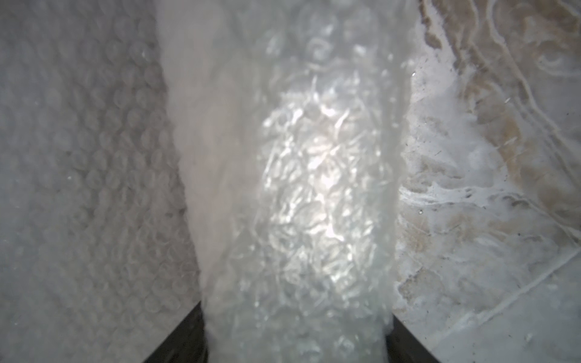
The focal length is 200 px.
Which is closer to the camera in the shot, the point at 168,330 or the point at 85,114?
the point at 85,114

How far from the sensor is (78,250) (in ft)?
0.395

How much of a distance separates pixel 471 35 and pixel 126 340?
0.253 metres

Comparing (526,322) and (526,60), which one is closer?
(526,60)

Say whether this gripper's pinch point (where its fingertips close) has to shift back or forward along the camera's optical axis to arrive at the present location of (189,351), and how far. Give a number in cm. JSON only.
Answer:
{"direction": "back", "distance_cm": 3.0}

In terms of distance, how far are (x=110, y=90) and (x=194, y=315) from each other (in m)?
0.111

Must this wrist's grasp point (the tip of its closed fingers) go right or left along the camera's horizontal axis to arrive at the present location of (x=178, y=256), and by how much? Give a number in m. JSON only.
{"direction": "left", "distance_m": 0.064}

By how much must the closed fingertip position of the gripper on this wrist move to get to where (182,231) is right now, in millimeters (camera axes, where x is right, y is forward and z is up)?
(-60, 22, 27)

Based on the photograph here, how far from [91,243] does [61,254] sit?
0.021 m

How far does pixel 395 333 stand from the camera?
0.068 m

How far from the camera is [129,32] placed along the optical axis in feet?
0.328

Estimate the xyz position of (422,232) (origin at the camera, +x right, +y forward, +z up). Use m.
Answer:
(0.077, 0.116, -0.023)

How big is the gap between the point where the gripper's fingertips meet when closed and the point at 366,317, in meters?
0.041

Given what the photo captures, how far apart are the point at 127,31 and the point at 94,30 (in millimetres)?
16

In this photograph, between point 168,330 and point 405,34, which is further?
point 168,330

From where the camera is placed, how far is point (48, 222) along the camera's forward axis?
118mm

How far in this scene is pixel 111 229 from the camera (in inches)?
4.64

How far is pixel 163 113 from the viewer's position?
106 mm

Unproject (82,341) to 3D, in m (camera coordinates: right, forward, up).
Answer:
(-0.133, 0.131, -0.092)

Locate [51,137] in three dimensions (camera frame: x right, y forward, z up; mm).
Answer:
(-126, 109, 26)

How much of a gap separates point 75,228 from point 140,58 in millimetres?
97

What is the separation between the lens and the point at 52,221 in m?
0.117

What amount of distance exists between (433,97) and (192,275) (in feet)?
0.530

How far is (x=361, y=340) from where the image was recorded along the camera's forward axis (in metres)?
0.064

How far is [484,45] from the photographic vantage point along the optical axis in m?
0.099
